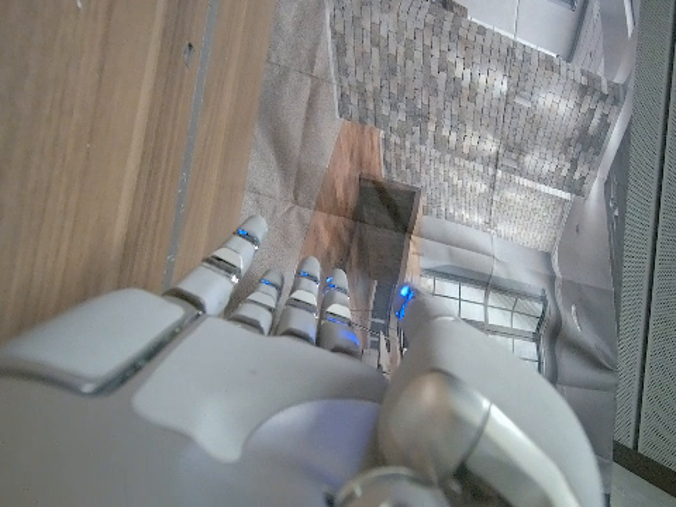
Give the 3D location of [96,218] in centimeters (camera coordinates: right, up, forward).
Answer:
(-12.1, 1.6, 16.4)

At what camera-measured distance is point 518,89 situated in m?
0.667

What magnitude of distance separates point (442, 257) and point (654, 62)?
1.499 meters

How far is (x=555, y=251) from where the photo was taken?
25.75 inches

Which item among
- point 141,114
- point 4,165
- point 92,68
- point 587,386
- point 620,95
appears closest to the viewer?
point 4,165

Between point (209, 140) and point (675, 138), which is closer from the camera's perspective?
point (209, 140)

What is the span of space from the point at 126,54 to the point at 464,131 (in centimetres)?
61.1

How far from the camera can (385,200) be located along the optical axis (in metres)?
0.590

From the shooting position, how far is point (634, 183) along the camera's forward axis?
127.4 cm

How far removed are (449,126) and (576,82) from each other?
0.347 m

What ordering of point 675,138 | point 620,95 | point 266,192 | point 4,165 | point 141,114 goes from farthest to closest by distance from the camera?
point 675,138 → point 620,95 → point 266,192 → point 141,114 → point 4,165

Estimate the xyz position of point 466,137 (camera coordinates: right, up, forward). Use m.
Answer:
(0.267, 0.221, 0.636)

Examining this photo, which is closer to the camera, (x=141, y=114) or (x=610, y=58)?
(x=141, y=114)

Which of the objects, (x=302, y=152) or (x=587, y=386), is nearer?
(x=302, y=152)

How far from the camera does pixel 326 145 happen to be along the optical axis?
58.0cm

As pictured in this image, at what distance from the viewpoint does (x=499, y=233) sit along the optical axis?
630 millimetres

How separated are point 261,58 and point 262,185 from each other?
18.1 cm

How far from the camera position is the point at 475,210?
0.625 m

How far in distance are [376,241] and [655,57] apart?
1607 millimetres

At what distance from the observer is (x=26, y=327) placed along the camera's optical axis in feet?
0.429

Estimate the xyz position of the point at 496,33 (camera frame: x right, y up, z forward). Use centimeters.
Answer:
(34.4, 44.0, 66.9)

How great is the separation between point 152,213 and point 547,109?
792 millimetres

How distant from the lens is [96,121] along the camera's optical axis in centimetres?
15.3
